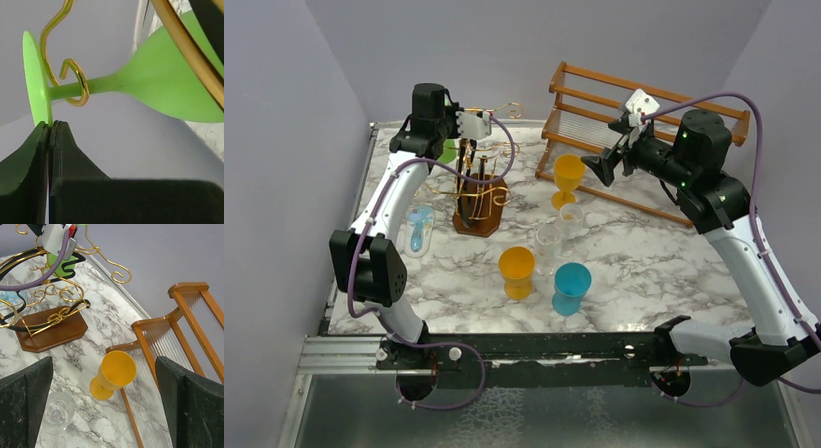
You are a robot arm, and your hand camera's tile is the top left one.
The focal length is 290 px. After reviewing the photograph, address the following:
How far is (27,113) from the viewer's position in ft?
1.81

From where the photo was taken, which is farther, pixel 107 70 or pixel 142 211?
pixel 107 70

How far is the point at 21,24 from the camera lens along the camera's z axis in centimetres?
41.1

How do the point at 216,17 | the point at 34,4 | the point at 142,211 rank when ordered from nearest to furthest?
1. the point at 142,211
2. the point at 216,17
3. the point at 34,4

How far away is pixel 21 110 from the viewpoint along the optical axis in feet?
1.77

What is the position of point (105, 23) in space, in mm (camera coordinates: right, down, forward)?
(-13, -155, 505)

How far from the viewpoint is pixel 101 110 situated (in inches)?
22.95

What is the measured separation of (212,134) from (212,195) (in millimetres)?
475

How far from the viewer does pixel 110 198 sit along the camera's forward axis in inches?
1.30

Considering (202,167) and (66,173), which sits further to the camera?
(202,167)

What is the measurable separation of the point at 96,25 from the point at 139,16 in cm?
8.3

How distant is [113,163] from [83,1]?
274 mm

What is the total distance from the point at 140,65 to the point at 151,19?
1.232ft

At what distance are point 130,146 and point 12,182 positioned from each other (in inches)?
18.51

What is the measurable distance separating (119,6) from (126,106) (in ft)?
0.65

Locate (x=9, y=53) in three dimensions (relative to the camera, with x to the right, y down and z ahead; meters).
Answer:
(-0.160, -0.092, 0.431)

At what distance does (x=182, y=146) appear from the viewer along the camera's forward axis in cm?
55.0

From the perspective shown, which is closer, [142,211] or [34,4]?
[142,211]

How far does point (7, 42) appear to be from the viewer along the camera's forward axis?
1.368ft

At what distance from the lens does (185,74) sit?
147mm

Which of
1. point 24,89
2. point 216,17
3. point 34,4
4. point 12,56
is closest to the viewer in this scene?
point 216,17

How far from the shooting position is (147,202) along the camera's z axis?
3.3 centimetres

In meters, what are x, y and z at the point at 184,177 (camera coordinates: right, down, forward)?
(0.117, 0.107, 0.511)
